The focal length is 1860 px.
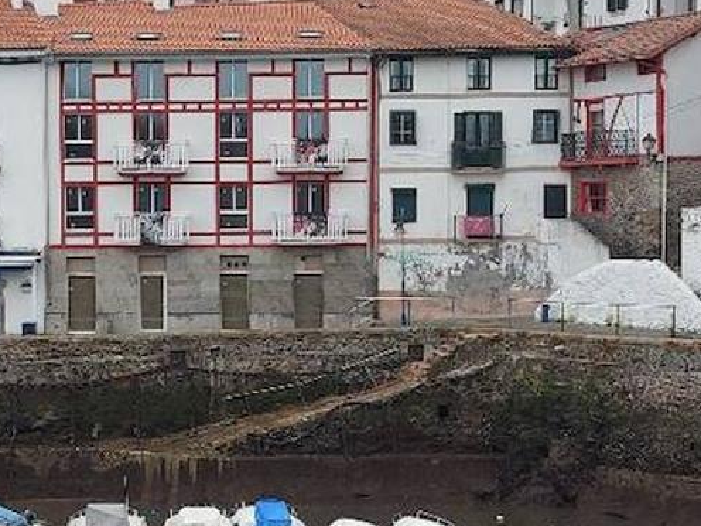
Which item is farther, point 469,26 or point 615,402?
point 469,26

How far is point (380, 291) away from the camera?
218 feet

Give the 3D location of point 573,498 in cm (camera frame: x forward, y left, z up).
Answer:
(5198, -623, -658)

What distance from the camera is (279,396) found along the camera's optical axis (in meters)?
57.7

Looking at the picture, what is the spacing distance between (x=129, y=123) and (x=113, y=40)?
3.17 m

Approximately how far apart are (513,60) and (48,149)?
16912mm

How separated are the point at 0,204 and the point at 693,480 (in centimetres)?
2721

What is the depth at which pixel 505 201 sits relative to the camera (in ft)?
220

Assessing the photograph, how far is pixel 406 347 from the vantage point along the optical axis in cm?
5837

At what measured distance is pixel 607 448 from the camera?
53.2 meters

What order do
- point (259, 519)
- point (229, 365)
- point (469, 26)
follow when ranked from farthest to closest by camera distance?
point (469, 26) → point (229, 365) → point (259, 519)

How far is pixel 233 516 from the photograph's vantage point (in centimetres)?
4943

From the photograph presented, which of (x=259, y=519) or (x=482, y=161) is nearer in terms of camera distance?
(x=259, y=519)

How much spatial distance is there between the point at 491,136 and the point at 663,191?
6902 millimetres

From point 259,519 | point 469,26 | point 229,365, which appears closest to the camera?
point 259,519

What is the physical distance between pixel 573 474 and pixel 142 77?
22541 millimetres

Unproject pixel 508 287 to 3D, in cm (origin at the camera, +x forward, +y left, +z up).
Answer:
(6670, -565, -89)

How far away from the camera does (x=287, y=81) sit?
216 ft

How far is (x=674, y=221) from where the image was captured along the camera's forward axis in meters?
63.9

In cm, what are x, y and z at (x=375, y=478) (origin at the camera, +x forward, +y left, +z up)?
(5471, -73, -634)

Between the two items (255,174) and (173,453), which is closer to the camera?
(173,453)

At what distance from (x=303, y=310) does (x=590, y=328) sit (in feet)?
36.6

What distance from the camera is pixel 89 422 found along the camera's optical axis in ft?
187
